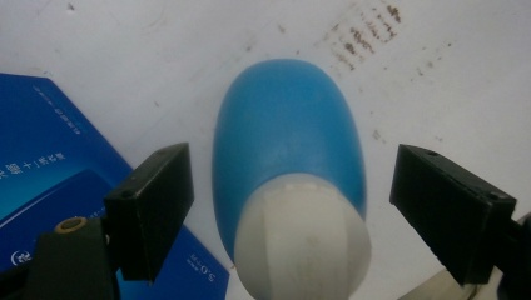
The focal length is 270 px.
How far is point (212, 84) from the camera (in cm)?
23.5
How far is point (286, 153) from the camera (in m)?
0.078
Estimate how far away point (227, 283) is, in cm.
25.8
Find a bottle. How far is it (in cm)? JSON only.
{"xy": [288, 173], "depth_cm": 7.5}
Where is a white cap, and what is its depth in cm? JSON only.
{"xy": [303, 245], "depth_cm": 5.8}
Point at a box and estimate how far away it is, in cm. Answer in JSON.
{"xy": [63, 166], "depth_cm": 18.1}
